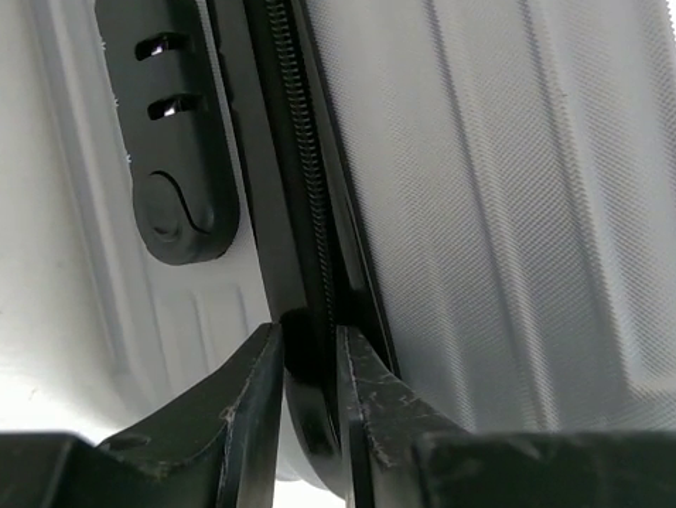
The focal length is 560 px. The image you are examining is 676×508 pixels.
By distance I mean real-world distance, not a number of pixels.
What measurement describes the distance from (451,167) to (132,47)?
0.354ft

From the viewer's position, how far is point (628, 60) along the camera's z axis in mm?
122

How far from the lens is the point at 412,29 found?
0.473 ft

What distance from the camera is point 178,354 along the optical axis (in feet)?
0.632

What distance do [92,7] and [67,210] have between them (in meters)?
0.073

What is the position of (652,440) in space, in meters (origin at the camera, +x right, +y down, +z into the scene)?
(0.019, 0.011, 0.034)

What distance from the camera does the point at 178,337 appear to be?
0.192 metres

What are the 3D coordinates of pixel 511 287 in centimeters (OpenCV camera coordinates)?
(4.3, 0.8, 13.9)

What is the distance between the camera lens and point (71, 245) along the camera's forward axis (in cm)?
20.3

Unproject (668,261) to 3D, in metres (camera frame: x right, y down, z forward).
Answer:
(0.073, 0.001, 0.123)

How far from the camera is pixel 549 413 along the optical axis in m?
0.136

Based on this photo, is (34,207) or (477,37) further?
(34,207)

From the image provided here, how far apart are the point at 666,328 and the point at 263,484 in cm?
9.4

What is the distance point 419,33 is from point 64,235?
143mm

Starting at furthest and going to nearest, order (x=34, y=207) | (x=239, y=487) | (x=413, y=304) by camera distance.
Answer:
(x=34, y=207), (x=413, y=304), (x=239, y=487)

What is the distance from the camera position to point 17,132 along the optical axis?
190mm

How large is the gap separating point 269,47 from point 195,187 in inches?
1.81

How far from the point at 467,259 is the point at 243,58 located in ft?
0.269

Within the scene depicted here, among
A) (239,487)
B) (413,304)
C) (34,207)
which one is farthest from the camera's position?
(34,207)

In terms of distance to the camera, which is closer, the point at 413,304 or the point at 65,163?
the point at 413,304

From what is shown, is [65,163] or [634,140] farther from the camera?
[65,163]

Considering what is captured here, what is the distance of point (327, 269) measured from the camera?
0.155 metres

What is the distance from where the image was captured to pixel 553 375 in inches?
5.37
